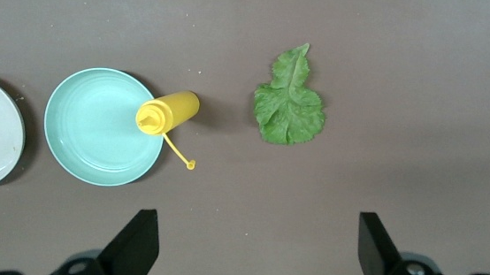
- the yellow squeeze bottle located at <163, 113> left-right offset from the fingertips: Left: 13.9 cm.
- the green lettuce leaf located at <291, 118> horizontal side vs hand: Right.
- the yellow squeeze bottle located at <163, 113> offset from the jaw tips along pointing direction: 26.8 cm.
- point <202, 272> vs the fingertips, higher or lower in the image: Lower.
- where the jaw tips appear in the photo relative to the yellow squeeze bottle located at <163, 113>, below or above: Below.
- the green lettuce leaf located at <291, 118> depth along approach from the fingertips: 40.3 cm.
